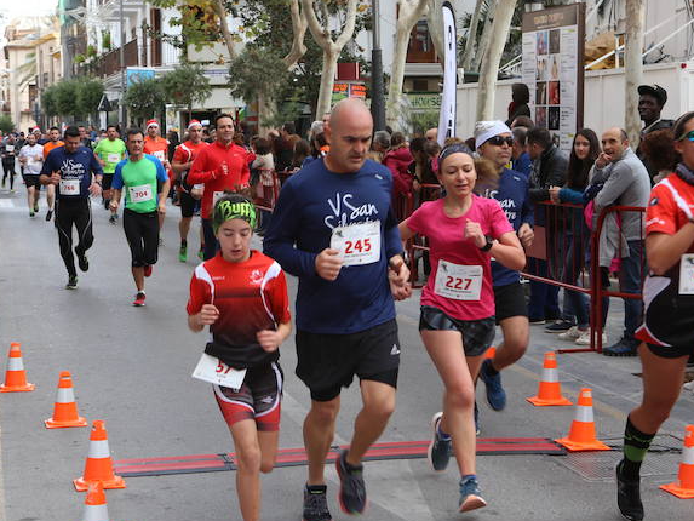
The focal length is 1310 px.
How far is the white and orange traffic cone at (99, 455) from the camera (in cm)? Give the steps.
Edges: (94, 420), (117, 489)
Actual size ≈ 37.2 cm
Apparent size = √((117 − 94)² + (489 − 420)²) = 73 px
Depth = focal length × actual size ÷ apparent size = 1310 × 37.2 ÷ 73 = 667.6 cm
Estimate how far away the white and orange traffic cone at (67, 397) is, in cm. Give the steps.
Edges: (65, 371), (65, 428)
Actual size ≈ 36.5 cm
Apparent size = 428 − 371 = 57 px
Depth = focal length × actual size ÷ apparent size = 1310 × 36.5 ÷ 57 = 838.9 cm
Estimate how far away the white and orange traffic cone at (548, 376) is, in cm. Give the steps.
Edges: (549, 351), (549, 406)
Actual size ≈ 37.7 cm
Apparent size = 406 − 351 = 55 px
Depth = focal length × actual size ÷ apparent size = 1310 × 37.7 ÷ 55 = 897.9 cm
